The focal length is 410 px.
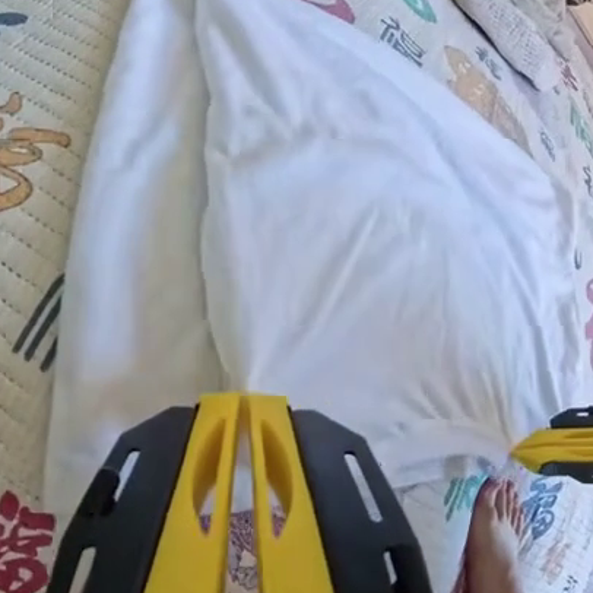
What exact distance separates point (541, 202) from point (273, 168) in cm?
42.5

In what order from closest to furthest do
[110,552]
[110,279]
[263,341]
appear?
1. [110,552]
2. [110,279]
3. [263,341]

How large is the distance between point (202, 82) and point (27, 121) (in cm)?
11.3

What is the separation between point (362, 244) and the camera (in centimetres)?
28.6

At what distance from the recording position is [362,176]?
305 mm

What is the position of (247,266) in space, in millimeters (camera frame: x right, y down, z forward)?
(-28, -17, 234)

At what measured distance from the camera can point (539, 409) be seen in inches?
15.46

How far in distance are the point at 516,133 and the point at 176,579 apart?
64.4cm

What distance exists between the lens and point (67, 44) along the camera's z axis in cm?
20.6

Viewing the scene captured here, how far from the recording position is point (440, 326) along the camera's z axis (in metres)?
0.314

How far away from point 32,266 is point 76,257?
0.072ft

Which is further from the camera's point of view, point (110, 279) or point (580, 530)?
point (580, 530)

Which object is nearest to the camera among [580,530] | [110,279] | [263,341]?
[110,279]

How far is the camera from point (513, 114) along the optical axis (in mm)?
544

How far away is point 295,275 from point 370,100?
0.194 metres

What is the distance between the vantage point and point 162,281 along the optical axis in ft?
0.668

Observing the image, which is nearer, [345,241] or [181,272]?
[181,272]

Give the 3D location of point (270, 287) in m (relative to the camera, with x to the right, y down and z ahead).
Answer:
(-0.015, -0.006, 0.239)

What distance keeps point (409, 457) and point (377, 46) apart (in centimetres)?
38.1

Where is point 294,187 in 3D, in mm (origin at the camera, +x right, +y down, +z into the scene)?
(-1, -71, 266)

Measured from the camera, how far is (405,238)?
314 mm

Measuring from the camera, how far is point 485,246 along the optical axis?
0.382 meters
